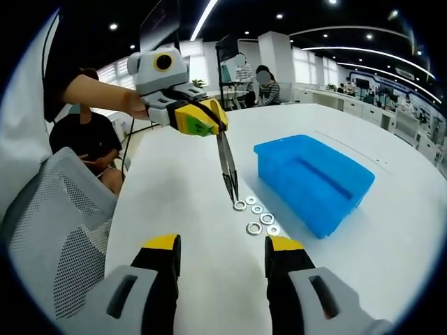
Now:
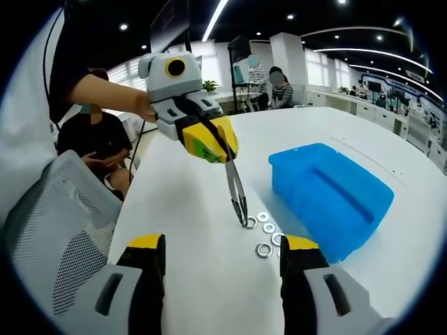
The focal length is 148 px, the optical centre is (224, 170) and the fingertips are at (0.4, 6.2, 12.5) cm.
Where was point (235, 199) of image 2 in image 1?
[226, 172]
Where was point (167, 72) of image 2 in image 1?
[156, 67]
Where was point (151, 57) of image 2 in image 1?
[140, 55]
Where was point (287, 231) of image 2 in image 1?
[274, 211]
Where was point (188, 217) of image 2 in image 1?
[178, 211]
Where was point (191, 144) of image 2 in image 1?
[183, 122]
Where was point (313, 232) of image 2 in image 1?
[299, 212]
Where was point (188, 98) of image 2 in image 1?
[176, 89]
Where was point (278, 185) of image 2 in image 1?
[263, 172]
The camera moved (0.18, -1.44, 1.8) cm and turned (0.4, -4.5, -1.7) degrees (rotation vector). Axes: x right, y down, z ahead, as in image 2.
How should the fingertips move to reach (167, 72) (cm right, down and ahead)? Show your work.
Match in image 1: (156, 67)
Lens distortion: too large to triangulate
Estimated depth ≈ 14.4 cm
Right of the camera ≈ -7.0 cm
Down from the camera ≈ -12.1 cm
From the fingertips = (right, down, depth) - fingertips = (-7.0, -12.1, 14.4) - (0.4, 6.2, 12.5) = (-7.4, -18.3, 1.9) cm
Between the fingers? no
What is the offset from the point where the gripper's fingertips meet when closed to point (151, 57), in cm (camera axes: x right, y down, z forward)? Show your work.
Match in image 1: (140, 55)
Lens distortion: too large to triangulate
Estimated depth ≈ 13.8 cm
Right of the camera ≈ -9.8 cm
Down from the camera ≈ -15.3 cm
From the fingertips = (right, down, depth) - fingertips = (-9.8, -15.3, 13.8) - (0.4, 6.2, 12.5) = (-10.2, -21.5, 1.3) cm
Between the fingers? no
